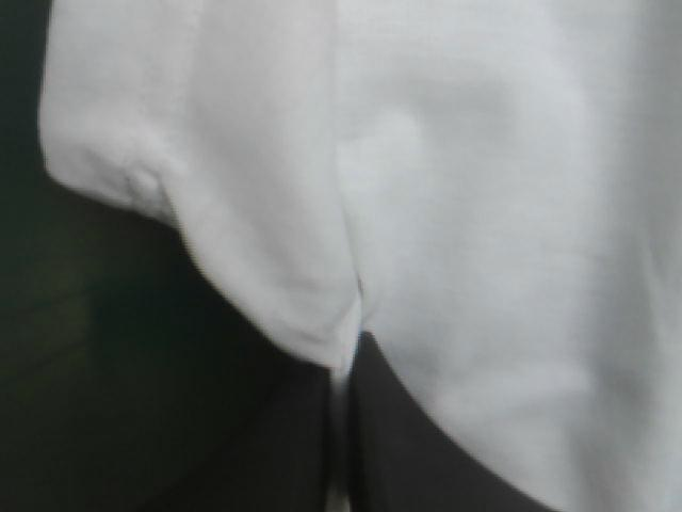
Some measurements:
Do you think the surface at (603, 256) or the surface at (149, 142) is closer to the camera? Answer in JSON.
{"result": "surface at (149, 142)"}
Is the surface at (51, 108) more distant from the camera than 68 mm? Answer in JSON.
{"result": true}
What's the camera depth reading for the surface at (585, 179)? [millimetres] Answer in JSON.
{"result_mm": 134}
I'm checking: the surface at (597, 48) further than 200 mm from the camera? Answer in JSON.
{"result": false}
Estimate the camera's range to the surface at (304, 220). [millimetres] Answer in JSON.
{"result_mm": 118}
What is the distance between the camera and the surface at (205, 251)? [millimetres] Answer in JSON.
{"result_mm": 116}
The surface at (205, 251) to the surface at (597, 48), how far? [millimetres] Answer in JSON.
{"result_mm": 105}
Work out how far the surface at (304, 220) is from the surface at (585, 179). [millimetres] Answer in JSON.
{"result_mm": 72}
